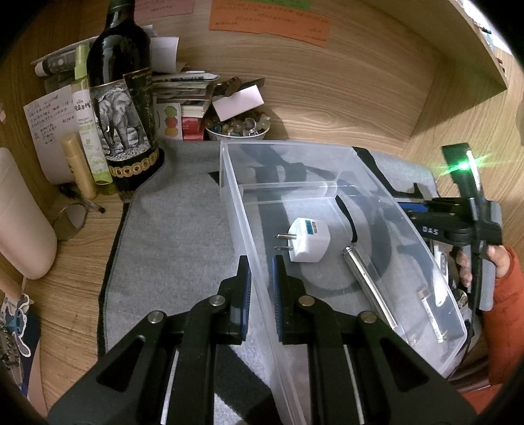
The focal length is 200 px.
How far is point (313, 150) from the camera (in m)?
0.216
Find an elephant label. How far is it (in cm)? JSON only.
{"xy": [124, 139], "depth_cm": 15.7}
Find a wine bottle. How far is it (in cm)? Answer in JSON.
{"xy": [130, 108], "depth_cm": 14.1}
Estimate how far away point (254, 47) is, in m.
0.258
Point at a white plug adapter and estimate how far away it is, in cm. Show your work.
Location: (308, 236)
Edges: (285, 239), (329, 241)
Span in the image = √((329 - 285)² + (241 - 239)²) = 44 px
Real span ≈ 4.0 cm
Distance from the camera = focal length · real span / span in the image = 200 · 4.0 / 44 = 18.2 cm
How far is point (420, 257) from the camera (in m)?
0.141
